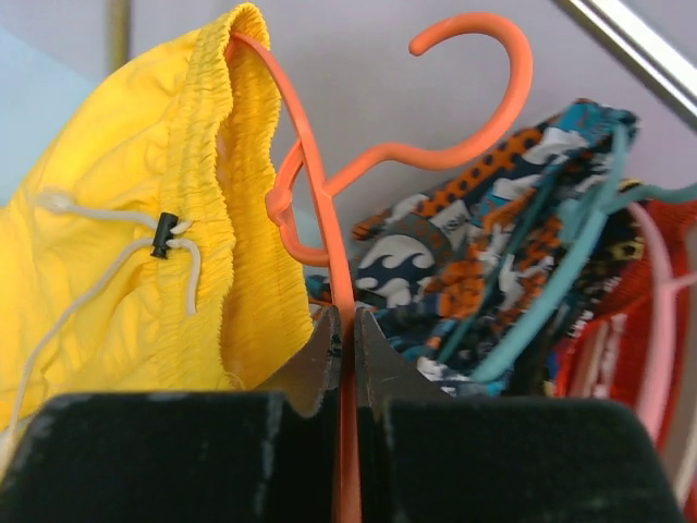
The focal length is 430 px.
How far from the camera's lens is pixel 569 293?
28.9cm

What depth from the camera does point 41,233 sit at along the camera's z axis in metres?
0.28

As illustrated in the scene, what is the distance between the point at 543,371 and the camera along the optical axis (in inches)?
10.79

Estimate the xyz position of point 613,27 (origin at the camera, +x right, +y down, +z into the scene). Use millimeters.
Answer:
(114, -104, 185)

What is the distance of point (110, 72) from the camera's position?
0.39m

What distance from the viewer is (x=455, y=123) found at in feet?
1.71

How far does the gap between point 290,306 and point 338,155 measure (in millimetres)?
435

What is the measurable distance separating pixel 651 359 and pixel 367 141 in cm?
44.6

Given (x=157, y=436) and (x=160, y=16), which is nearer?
(x=157, y=436)

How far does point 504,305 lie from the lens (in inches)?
11.10

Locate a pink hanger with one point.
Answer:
[653,327]

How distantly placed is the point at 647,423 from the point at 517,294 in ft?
0.33

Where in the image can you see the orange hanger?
(471, 20)

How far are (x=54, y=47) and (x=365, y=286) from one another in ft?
2.01

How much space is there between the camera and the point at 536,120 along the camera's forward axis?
482 millimetres

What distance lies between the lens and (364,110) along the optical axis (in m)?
0.55

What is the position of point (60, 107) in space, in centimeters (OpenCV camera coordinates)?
(-45.2, -24.2, 64.9)

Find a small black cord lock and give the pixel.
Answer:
(163, 234)

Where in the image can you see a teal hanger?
(566,262)

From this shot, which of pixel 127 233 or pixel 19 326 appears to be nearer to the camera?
pixel 127 233

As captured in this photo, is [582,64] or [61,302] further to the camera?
[582,64]
